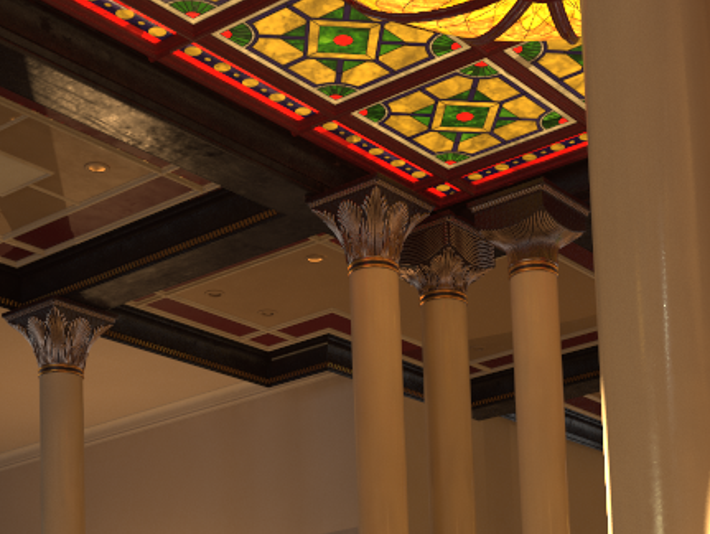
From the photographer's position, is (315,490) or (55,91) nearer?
(55,91)

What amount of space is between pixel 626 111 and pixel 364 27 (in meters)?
6.01

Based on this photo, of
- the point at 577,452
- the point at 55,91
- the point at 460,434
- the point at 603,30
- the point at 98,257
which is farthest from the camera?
the point at 577,452

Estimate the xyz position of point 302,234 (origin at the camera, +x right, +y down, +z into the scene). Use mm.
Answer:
(-404, -219, 11507)

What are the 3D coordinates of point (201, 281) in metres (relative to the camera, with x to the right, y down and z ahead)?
(-1.33, 0.15, 13.16)

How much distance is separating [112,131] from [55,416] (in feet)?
11.1

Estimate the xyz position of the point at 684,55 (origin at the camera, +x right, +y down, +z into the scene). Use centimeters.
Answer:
(76, -49, 351)

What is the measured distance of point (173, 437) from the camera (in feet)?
55.3

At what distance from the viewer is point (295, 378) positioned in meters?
14.8

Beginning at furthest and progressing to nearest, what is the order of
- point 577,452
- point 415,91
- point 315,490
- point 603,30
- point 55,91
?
point 577,452 → point 315,490 → point 415,91 → point 55,91 → point 603,30

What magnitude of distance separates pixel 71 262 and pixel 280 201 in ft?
7.95

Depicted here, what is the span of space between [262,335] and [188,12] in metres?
5.66

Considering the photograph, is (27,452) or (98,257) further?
(27,452)

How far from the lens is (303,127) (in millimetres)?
10479

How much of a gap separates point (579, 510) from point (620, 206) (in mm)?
14702

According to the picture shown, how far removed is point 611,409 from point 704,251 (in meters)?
0.41

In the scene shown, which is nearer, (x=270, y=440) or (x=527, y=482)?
(x=527, y=482)

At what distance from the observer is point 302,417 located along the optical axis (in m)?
15.6

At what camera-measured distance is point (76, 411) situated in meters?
12.6

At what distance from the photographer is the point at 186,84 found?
392 inches

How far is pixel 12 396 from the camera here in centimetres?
1655

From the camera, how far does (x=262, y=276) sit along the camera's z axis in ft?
43.0

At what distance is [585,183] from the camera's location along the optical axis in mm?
11035
